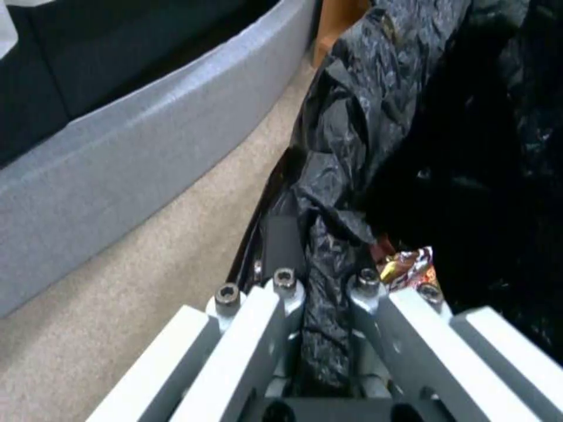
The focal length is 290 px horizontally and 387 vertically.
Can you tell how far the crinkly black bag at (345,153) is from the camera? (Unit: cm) ~13 centimetres
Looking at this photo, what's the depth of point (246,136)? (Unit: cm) ~71 centimetres
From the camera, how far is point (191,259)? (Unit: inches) ~21 inches
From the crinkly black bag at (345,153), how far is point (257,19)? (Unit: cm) ~57 centimetres
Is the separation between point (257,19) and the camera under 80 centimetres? yes
